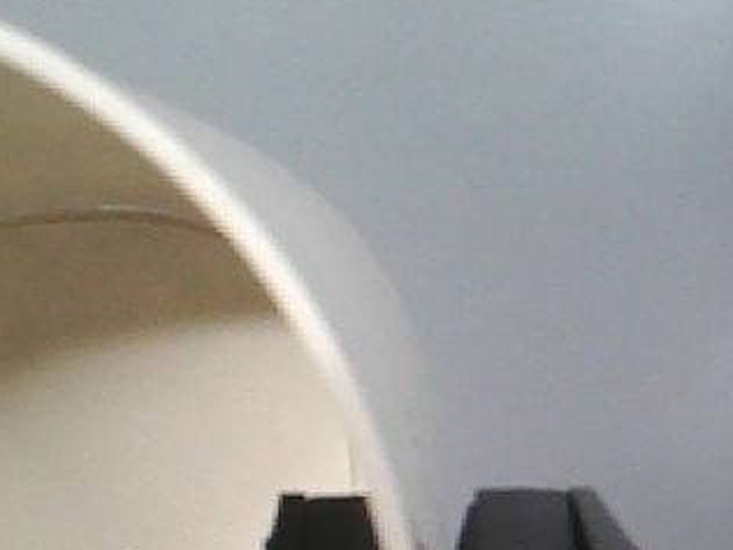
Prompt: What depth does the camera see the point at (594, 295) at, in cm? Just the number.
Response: 121.3

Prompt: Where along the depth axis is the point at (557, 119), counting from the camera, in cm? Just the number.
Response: 128.3

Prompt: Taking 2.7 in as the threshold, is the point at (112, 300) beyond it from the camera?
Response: Yes.

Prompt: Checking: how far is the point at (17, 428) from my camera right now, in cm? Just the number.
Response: 16.8

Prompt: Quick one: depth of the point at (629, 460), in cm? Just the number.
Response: 114.0

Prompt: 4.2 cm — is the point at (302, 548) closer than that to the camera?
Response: No.

